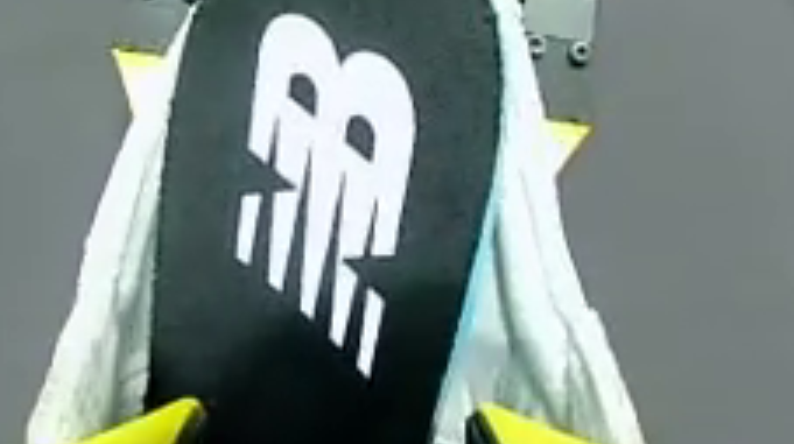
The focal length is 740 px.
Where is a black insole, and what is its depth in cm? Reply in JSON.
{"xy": [334, 134], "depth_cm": 12.0}
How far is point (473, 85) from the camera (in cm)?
11.9
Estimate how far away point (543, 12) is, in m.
0.185
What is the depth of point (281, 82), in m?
0.122
